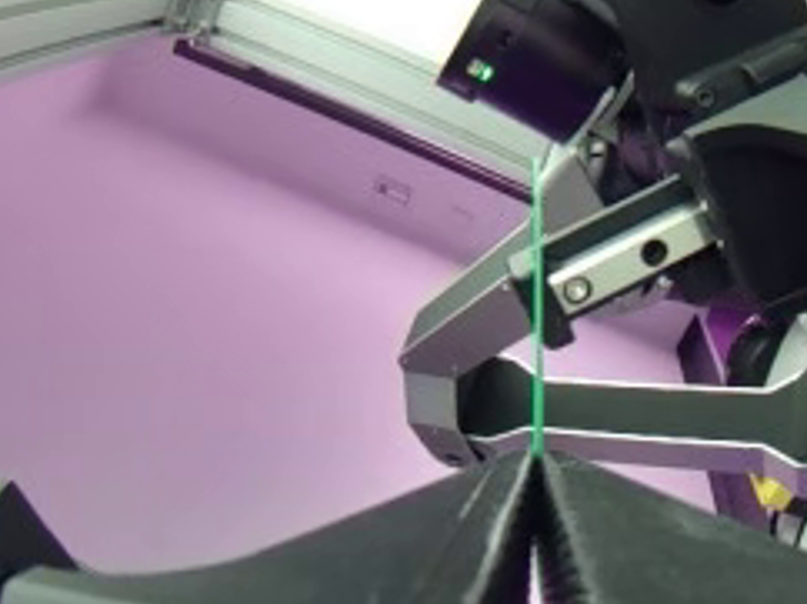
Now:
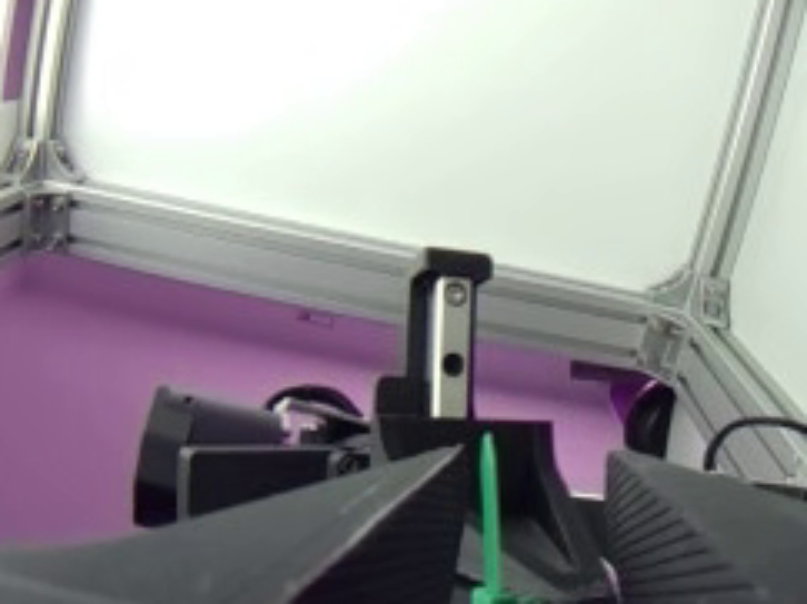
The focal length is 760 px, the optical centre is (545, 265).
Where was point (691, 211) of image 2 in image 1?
out of view
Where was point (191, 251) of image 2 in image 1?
[345, 68]
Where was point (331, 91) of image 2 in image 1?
out of view
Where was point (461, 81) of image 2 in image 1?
out of view
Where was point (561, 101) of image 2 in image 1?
hidden
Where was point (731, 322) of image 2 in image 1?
out of view
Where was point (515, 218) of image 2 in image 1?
hidden
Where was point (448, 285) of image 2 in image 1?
moved
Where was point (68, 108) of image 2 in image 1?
out of view
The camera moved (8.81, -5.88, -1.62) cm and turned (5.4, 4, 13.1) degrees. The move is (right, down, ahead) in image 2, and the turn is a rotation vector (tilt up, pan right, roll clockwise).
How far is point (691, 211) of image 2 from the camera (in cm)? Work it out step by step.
Same point in image 1: out of view, so can't triangulate
Depth by eye ≈ 81.7 cm
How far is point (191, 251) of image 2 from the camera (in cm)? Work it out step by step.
Same point in image 1: (345, 68)
Lens distortion: too large to triangulate
Depth by eye ≈ 73.0 cm
